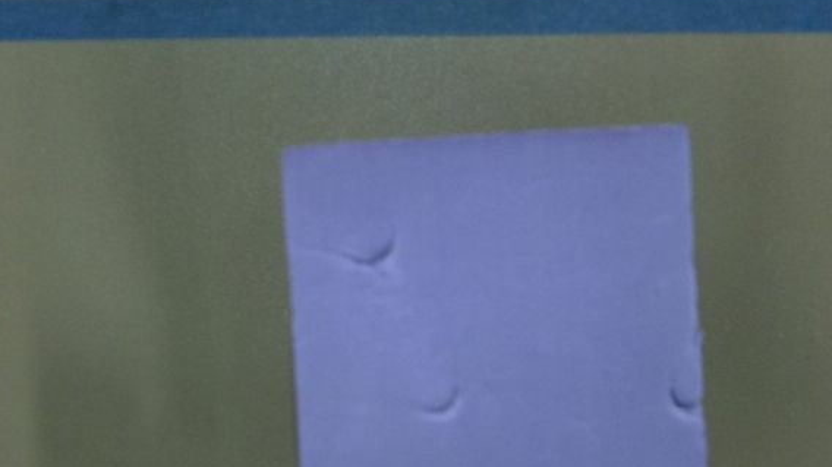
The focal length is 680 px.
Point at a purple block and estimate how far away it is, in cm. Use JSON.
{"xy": [497, 331], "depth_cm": 10.1}
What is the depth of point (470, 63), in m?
0.159
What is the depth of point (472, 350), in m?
0.101
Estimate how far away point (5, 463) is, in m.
0.162
